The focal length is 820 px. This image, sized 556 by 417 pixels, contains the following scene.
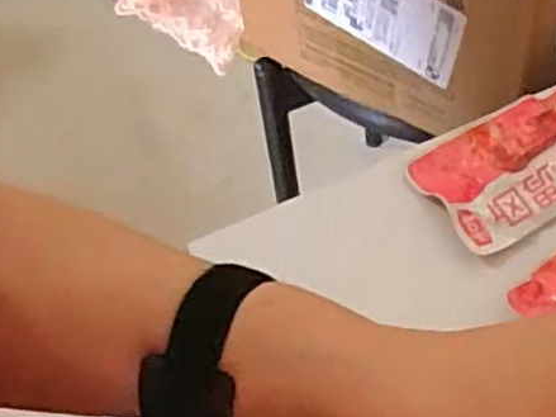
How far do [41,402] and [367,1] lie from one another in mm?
349

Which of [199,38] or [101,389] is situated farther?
[199,38]

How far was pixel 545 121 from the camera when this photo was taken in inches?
18.10

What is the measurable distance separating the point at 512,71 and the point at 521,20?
0.146 ft

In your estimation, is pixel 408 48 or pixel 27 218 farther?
pixel 408 48

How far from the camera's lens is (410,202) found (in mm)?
445

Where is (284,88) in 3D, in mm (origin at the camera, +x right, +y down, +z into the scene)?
(7, -105, 719)

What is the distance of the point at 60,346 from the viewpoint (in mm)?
311

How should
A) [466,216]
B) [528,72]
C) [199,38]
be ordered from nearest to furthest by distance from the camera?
1. [466,216]
2. [528,72]
3. [199,38]

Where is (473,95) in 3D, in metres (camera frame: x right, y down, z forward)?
(0.138, -0.079, 0.565)

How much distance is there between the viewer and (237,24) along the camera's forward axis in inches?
29.45

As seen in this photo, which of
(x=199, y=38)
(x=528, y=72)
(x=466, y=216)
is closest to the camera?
(x=466, y=216)

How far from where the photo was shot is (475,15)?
0.52 m

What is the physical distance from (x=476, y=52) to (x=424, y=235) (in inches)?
6.54

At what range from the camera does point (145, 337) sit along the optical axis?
0.31m

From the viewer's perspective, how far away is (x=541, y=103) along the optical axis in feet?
1.54

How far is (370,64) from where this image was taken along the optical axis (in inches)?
23.98

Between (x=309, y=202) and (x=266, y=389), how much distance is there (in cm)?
19.3

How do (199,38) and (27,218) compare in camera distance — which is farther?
(199,38)

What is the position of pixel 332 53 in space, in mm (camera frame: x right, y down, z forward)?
(43, -119, 631)

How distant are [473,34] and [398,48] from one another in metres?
0.06

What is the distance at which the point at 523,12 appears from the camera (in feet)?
1.61

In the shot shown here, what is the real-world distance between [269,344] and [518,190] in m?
0.21
